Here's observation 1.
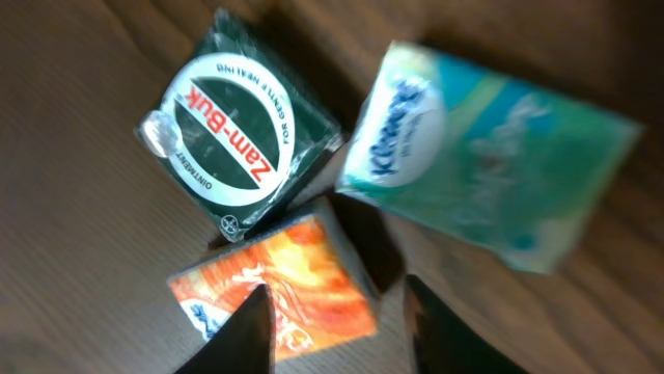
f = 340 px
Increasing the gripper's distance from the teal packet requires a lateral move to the left.
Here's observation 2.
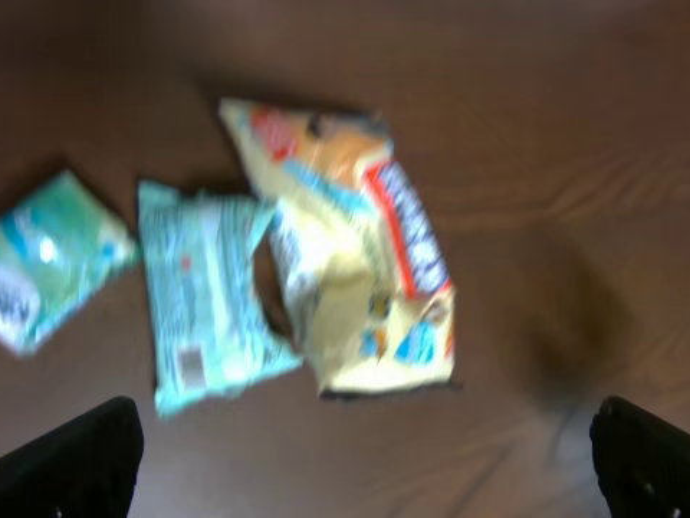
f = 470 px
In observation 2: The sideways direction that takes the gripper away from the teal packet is right.
